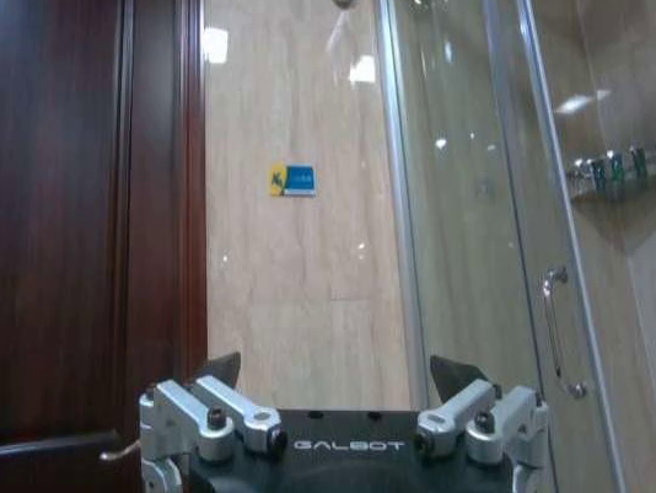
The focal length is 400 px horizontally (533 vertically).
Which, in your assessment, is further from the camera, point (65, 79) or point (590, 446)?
point (65, 79)

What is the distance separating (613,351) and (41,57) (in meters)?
1.756

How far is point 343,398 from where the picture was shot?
965mm

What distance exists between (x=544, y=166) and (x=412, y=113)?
1.597ft

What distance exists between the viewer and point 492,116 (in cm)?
81.8

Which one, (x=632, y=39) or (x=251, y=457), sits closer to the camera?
(x=251, y=457)

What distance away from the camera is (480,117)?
2.823 ft

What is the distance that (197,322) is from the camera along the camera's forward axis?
884 mm

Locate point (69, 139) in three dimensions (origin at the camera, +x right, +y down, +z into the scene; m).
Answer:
(-0.648, -0.201, 0.965)

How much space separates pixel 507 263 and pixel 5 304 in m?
1.078

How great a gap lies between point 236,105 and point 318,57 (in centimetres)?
26.7

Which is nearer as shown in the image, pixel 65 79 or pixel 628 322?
pixel 65 79

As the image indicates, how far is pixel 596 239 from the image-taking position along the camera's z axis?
1330mm

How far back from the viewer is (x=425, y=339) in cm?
100.4

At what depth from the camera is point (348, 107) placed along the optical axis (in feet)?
3.670

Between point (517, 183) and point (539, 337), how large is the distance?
0.684ft

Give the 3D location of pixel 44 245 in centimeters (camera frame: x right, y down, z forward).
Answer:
(-66.9, -0.2, 91.1)

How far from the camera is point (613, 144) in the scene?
140.0 centimetres

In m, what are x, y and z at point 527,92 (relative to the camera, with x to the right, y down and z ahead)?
(0.366, -0.212, 0.732)

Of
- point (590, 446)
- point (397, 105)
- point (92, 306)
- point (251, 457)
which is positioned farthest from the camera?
point (397, 105)

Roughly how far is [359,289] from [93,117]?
0.758 meters

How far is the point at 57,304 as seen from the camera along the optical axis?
899 mm

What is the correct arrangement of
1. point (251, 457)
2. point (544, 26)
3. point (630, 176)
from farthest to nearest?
point (544, 26)
point (630, 176)
point (251, 457)
